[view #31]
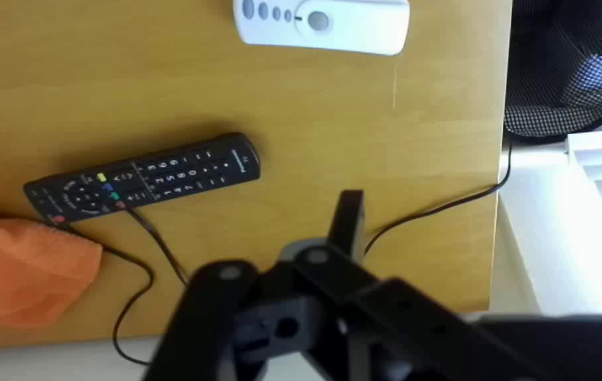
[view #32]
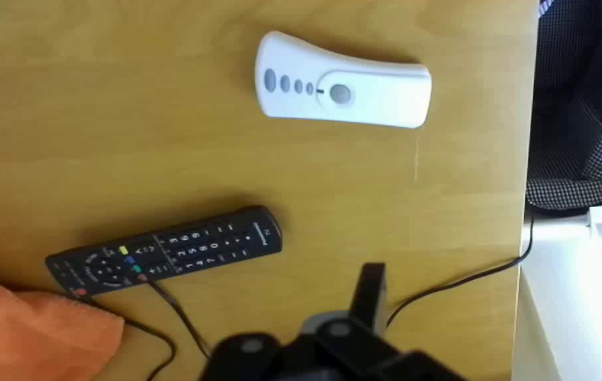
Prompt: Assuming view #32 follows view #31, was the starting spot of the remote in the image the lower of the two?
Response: no

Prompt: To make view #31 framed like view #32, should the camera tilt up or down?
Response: up

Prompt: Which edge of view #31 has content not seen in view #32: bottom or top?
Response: bottom

